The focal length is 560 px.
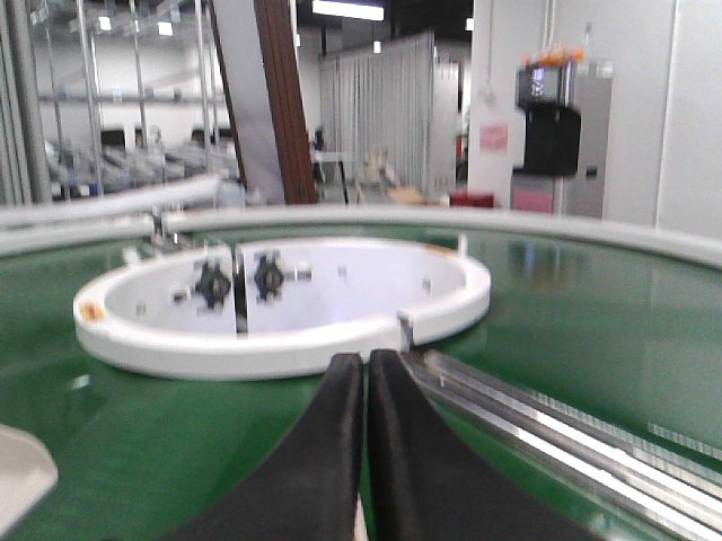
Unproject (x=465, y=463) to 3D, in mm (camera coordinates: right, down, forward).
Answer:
(14, 29, 75)

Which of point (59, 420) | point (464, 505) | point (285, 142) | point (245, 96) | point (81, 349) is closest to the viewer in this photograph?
point (464, 505)

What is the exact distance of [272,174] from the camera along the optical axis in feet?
7.28

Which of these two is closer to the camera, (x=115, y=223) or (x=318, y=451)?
(x=318, y=451)

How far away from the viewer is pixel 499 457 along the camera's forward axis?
479 mm

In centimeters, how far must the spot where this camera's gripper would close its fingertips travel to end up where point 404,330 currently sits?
57.4

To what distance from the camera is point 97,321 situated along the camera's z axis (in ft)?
2.30

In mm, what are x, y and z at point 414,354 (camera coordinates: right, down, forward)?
(67, 130, 690)

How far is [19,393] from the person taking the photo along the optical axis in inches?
23.51

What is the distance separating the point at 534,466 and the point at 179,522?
28.0cm

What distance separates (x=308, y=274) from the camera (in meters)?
1.16

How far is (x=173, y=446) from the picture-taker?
1.625 feet

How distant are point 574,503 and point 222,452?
287 mm

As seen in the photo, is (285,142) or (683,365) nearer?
(683,365)

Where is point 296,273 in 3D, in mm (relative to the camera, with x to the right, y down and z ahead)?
(-134, 48, 1157)

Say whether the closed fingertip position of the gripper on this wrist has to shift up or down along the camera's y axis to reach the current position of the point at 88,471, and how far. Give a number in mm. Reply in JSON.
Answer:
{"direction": "down", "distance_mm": 152}

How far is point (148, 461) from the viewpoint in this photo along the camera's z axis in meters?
0.47

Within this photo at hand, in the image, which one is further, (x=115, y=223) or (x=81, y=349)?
(x=115, y=223)

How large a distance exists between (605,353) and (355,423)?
679 millimetres

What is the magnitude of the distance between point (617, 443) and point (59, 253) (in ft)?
4.04

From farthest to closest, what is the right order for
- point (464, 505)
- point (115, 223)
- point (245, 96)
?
point (245, 96) → point (115, 223) → point (464, 505)

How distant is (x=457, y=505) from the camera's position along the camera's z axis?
0.06 metres

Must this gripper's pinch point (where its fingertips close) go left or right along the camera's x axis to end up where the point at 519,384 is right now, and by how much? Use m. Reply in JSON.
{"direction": "right", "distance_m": 0.174}

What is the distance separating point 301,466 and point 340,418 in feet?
0.05

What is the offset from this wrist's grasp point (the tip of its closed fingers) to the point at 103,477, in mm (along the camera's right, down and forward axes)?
(-208, 154, 333)

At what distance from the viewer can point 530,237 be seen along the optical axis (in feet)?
4.72

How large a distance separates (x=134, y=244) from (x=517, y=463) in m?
1.17
